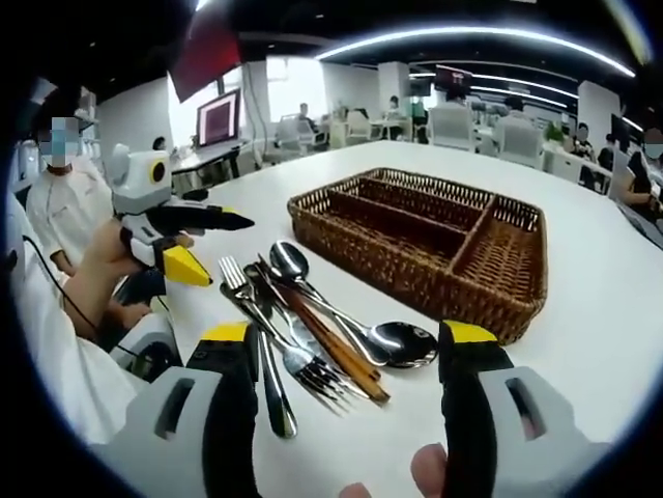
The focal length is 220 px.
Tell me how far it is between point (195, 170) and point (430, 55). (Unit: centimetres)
553.9 centimetres
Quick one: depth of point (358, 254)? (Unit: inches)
9.5 inches
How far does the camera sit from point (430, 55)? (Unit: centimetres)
354.4 centimetres
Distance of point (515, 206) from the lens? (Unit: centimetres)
29.2 centimetres
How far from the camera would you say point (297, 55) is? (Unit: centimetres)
349.1 centimetres
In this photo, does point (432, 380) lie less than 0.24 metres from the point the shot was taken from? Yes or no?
yes
